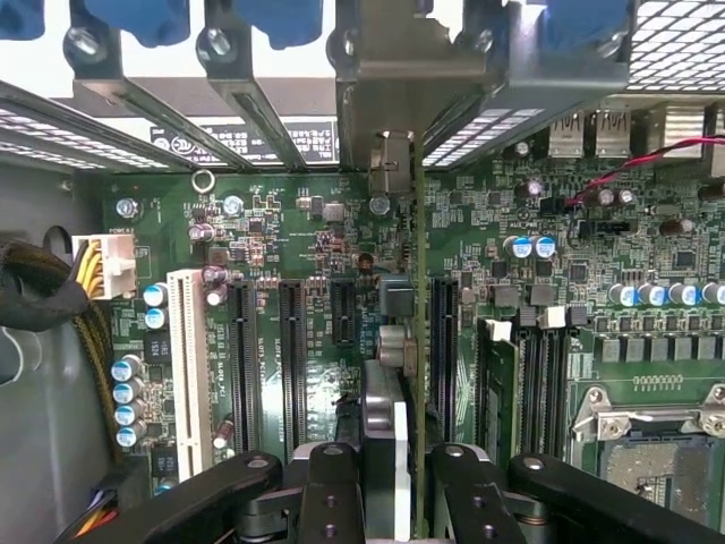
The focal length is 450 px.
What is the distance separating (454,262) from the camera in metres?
0.18

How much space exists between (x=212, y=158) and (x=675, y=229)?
0.588 feet

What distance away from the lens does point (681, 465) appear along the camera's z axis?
0.19 m

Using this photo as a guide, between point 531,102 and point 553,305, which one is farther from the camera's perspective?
point 553,305

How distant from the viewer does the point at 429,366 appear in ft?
0.60

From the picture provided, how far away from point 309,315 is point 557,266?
0.10 metres

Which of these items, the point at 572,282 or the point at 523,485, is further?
the point at 572,282

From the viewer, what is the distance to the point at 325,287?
182 mm

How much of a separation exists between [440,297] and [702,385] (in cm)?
12.5

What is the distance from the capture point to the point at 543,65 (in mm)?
70

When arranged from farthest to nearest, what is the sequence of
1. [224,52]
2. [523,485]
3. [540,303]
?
[540,303], [523,485], [224,52]

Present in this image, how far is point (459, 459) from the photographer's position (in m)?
0.10

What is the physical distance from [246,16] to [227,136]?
0.196ft

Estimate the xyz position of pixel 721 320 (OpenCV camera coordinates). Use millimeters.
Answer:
(154, 18, 189)

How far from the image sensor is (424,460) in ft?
0.36

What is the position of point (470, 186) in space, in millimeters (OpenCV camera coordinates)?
(44, -37, 180)

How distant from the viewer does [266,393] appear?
184mm

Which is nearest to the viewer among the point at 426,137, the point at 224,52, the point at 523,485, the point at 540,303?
the point at 224,52

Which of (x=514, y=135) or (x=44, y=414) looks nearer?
(x=514, y=135)

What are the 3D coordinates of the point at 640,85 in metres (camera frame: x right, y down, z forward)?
(0.086, -0.059, 0.136)

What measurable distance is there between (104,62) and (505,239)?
15.2 cm

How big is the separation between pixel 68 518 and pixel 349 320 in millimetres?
126

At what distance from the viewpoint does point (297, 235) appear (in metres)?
0.18
